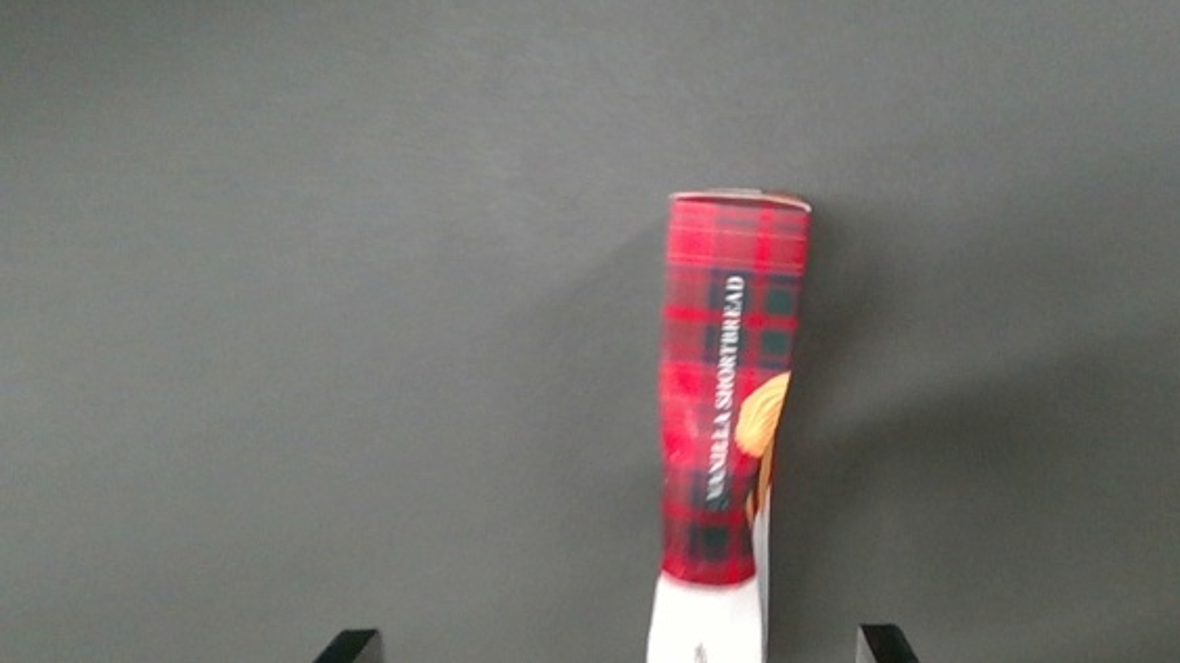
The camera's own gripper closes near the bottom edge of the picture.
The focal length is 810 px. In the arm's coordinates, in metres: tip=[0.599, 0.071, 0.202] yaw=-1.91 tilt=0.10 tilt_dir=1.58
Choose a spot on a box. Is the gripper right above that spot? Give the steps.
Box: pixel (722, 467)
Where the gripper would land: (661, 482)
Offset right in the image ≈ 0.020 m
Offset up in the image ≈ 0.007 m
Image right, in the arm's axes = (cos(yaw), sin(yaw)) = (cos(-1.91), sin(-1.91)) = (-0.333, -0.943)
Image up, in the arm's axes = (-sin(yaw), cos(yaw)) = (0.943, -0.333)
Move = offset right × image right + offset up × image up = 0.020 × (-0.333, -0.943) + 0.007 × (0.943, -0.333) = (0.000, -0.021) m
Target = tip + move = (0.599, 0.071) + (0.000, -0.021) = (0.599, 0.050) m
Distance to move = √(0.000² + (-0.021)²) = 0.021 m
Lined up (within 0.02 m)? 0.021 ≥ 0.02, so no
